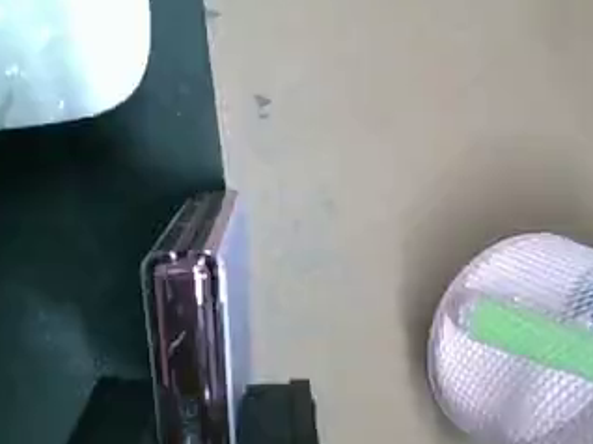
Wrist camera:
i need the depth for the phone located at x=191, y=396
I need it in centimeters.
12 cm
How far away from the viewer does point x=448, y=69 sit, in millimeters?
244 mm
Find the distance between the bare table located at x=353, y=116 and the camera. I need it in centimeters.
24 cm
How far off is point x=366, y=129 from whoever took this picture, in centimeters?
24 cm
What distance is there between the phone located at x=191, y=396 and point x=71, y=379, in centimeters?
11 cm
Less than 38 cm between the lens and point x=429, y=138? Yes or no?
yes
